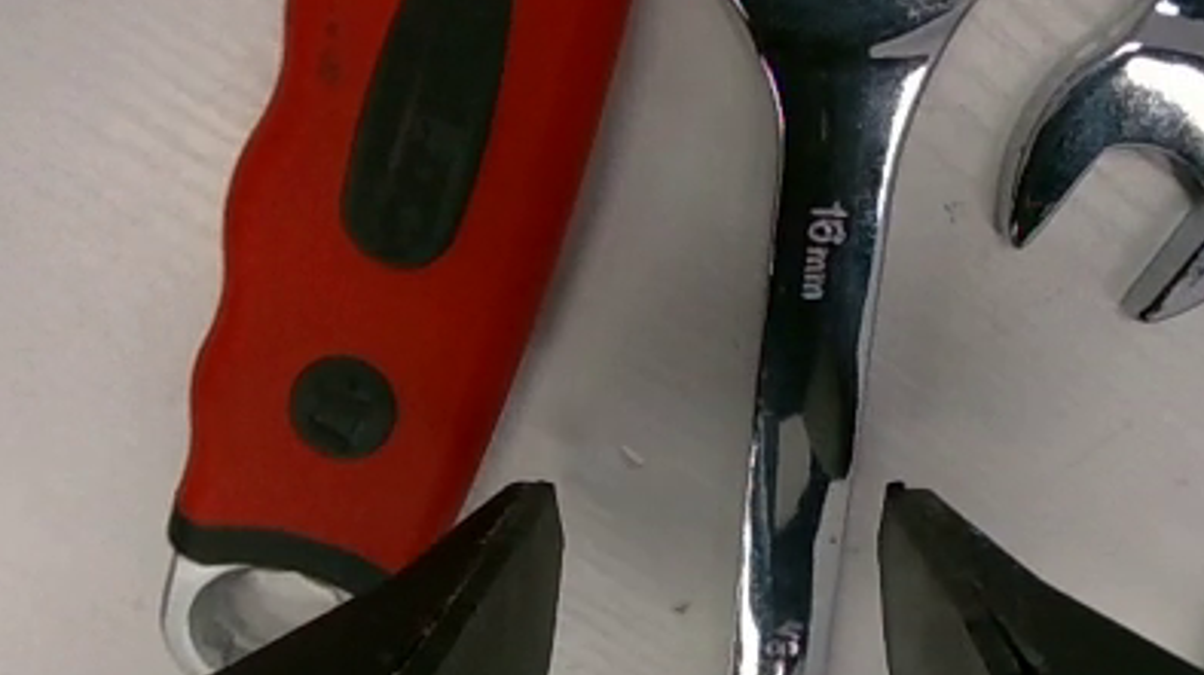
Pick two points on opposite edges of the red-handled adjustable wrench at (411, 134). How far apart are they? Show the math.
Physical size ≈ 3.2 cm
Opposite edges: (275, 95), (580, 183)
Apparent size = √((580 - 275)² + (183 - 95)²) = 317 px
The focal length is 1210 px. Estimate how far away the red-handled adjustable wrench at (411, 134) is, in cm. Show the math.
Depth = focal length · physical size / apparent size = 1210 · 3.2 / 317 = 12.2 cm
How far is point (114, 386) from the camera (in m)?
0.150
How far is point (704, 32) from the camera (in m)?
0.133
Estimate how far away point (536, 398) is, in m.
0.153
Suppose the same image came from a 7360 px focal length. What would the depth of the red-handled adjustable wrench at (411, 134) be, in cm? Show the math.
Depth = focal length · physical size / apparent size = 7360 · 3.2 / 317 = 74.3 cm
